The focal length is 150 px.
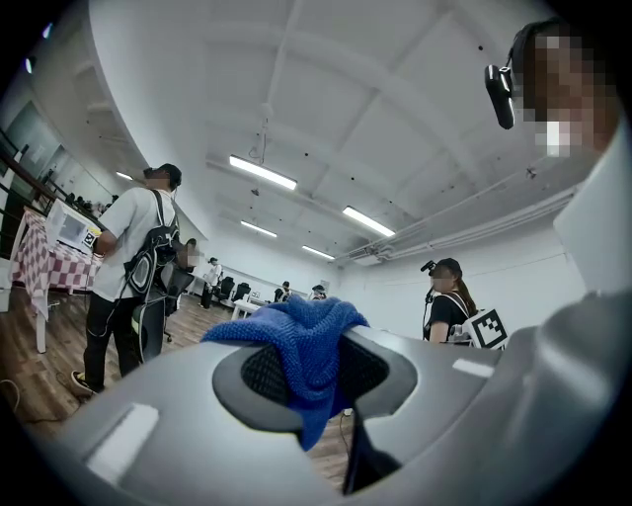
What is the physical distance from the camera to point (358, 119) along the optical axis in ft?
6.240

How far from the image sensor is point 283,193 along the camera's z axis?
3.597 m

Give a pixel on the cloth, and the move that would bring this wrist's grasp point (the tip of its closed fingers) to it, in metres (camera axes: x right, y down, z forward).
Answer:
(307, 346), offset (-0.010, 0.000, -0.035)

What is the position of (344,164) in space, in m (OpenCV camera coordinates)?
(0.665, -1.742, 2.766)

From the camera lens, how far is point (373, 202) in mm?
3431

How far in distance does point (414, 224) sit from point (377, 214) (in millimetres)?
1141

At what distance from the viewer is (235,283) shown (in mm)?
5376

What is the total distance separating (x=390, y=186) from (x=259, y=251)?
4.922 meters

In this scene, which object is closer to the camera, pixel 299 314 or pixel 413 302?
pixel 299 314

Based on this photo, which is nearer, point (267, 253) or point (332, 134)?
point (332, 134)

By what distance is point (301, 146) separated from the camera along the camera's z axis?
260.0cm

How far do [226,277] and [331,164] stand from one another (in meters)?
5.187

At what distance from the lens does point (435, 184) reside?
7.995ft

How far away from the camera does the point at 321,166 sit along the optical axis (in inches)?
115.34

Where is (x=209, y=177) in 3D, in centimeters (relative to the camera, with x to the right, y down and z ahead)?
(-289.5, -206.8, 353.1)

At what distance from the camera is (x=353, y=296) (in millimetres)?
5299

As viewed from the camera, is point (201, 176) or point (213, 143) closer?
point (213, 143)

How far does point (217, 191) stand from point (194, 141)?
83.24 inches
